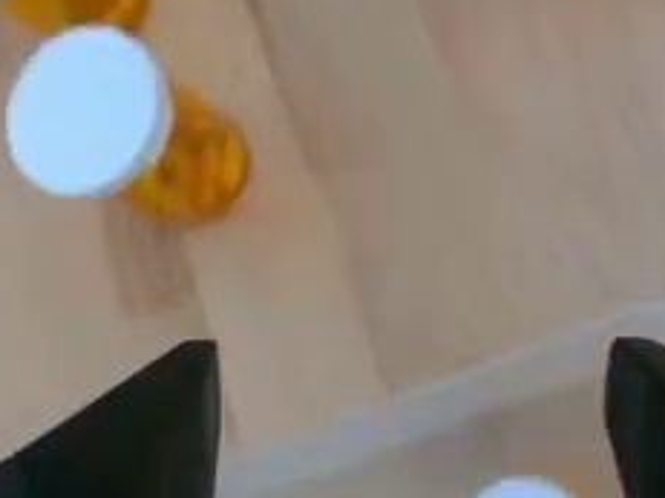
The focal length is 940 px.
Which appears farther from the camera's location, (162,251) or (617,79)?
(162,251)

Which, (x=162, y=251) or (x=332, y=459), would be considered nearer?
(x=332, y=459)

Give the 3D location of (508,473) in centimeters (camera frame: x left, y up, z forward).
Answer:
(-4.7, -6.0, 25.1)

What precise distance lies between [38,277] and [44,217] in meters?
0.020

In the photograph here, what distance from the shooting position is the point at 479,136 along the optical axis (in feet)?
0.877

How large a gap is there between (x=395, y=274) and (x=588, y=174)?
0.060m

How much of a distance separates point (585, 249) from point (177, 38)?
147 millimetres

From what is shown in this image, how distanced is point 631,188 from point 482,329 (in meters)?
0.055

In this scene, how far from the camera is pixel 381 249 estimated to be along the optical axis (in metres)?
0.272

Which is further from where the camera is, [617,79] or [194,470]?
[617,79]

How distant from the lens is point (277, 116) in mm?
289

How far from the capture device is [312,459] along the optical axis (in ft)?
0.883

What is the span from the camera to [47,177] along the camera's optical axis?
234mm

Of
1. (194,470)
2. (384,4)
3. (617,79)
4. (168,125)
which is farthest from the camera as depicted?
(384,4)

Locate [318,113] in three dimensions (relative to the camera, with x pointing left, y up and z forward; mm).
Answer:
(5, 41, 284)

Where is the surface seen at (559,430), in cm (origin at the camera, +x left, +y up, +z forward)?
(-6.0, -4.8, 24.9)

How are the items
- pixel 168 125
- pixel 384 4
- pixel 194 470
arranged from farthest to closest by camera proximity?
pixel 384 4 > pixel 168 125 > pixel 194 470

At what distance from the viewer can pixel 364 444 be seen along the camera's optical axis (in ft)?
0.869

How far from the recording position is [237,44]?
297 millimetres

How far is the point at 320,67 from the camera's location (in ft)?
0.939

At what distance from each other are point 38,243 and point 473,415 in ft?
0.505

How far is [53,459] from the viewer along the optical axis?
75 millimetres

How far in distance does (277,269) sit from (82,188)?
7.1 centimetres
